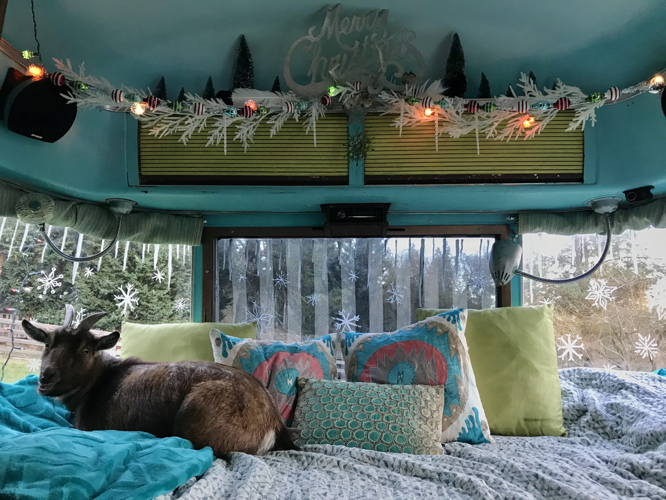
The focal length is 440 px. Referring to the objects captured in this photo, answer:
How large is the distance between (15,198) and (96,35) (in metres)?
0.79

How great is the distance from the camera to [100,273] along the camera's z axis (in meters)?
2.46

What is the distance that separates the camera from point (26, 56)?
5.31 feet

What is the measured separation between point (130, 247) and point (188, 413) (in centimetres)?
152

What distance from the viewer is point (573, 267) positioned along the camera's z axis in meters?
2.58

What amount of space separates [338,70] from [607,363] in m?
2.15

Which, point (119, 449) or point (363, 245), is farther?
point (363, 245)

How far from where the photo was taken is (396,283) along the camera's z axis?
255 centimetres

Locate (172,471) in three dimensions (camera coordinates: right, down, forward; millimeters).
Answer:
(-377, 519, 1035)

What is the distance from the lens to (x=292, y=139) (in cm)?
207

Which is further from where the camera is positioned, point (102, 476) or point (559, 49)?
point (559, 49)

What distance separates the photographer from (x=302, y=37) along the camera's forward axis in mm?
1869

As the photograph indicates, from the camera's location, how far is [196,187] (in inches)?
82.0

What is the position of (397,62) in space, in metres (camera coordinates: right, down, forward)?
(0.28, -0.81, 1.92)

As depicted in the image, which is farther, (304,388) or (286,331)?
(286,331)

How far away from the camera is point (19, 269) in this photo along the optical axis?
2170 mm

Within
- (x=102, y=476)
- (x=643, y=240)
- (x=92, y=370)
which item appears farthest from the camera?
(x=643, y=240)

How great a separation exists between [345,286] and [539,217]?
1.20m

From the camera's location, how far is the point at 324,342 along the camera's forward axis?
198cm

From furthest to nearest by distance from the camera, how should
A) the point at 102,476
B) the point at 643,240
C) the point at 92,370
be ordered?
the point at 643,240 > the point at 92,370 > the point at 102,476

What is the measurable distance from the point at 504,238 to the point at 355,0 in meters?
1.55

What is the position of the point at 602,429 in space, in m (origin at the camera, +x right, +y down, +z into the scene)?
(1.04, 0.70, 1.71)

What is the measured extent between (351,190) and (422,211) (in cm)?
61
